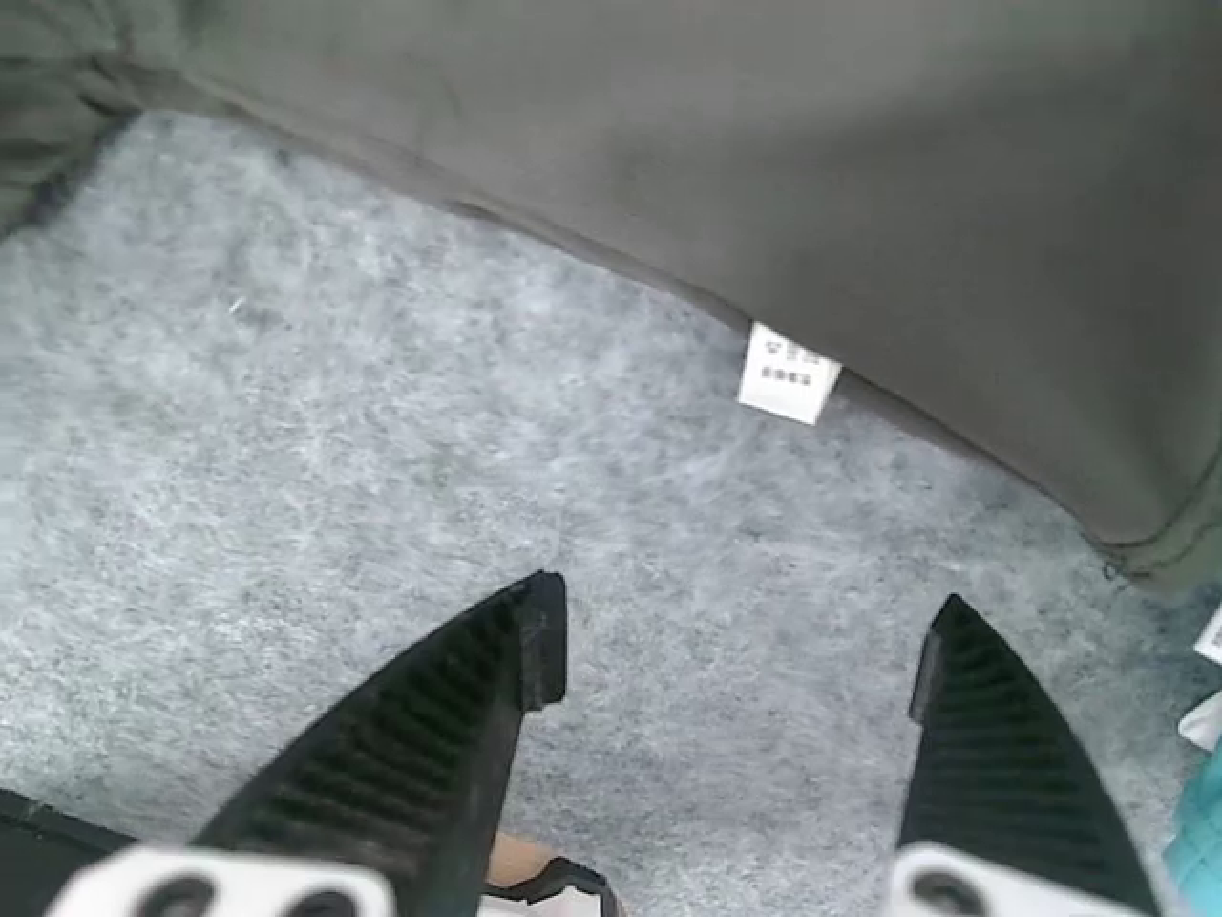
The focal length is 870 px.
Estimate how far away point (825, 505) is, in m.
0.177
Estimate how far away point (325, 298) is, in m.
0.161
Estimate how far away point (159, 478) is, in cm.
18.1
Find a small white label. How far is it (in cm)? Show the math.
Pixel: (787, 375)
Opposite edges: (744, 361), (831, 390)
Apparent size = √((831 - 744)² + (390 - 361)²) = 92 px
Physical size ≈ 1.6 cm
Distance = focal length × physical size / apparent size = 870 × 1.6 / 92 = 15.1 cm
